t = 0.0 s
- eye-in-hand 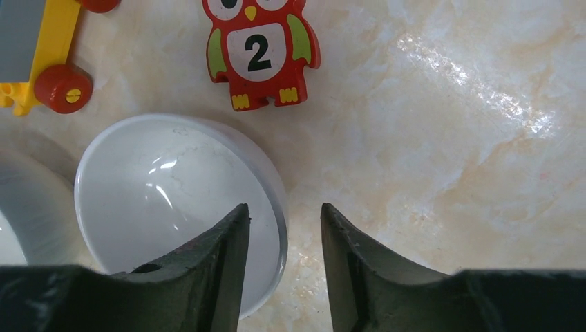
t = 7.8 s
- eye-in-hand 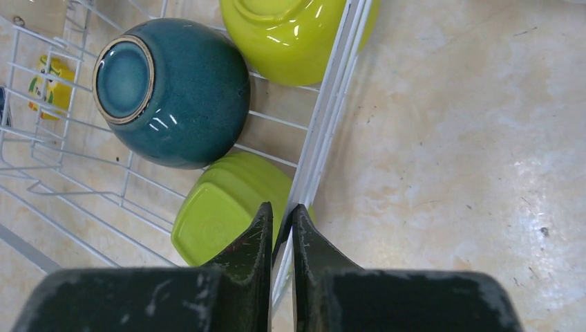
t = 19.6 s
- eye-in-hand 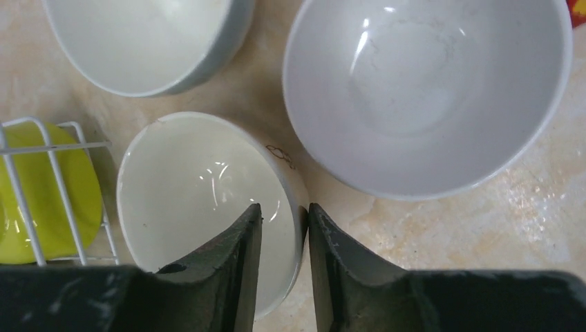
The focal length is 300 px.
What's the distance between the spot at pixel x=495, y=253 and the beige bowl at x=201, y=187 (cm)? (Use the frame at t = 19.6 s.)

18.9 cm.

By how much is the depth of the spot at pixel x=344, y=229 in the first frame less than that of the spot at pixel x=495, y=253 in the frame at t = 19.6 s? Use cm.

6.8 cm.

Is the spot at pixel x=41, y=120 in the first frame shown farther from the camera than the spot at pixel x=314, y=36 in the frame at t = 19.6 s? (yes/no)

Yes.

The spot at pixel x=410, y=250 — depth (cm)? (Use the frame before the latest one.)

22.1 cm.

